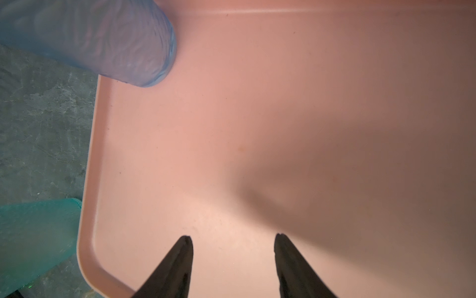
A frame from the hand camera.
To head to the blue tumbler at (113, 37), should the tray at (303, 129) move down or up in the image? Return JSON.
=> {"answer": "up"}
Determine if the blue tumbler at (113, 37) sits right or left of the tray at (303, 129) in the picture. Return JSON.
=> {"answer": "left"}
